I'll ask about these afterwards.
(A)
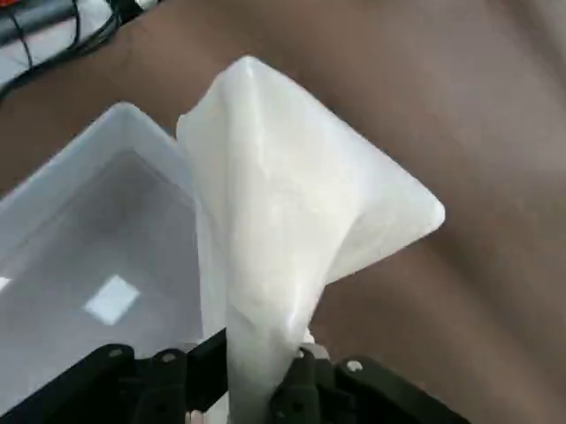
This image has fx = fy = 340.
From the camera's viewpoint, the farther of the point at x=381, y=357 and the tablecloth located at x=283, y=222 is the point at x=381, y=357.
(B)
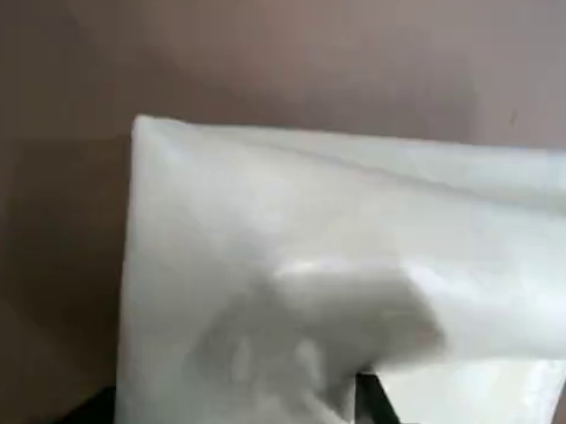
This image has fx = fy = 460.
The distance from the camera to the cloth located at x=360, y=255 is 12.6 cm.
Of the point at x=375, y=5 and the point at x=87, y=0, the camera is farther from the point at x=375, y=5.
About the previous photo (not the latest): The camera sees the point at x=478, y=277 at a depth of 58.0 cm.
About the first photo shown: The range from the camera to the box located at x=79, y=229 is 38.5 cm.
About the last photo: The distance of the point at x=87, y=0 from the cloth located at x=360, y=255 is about 10.0 cm.
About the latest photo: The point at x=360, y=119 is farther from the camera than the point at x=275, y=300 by 6.3 cm.
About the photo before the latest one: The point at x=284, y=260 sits 13.4 cm from the camera.
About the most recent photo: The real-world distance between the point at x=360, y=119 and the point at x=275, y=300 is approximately 9.4 cm.
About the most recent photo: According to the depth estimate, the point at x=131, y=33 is 12.9 cm from the camera.
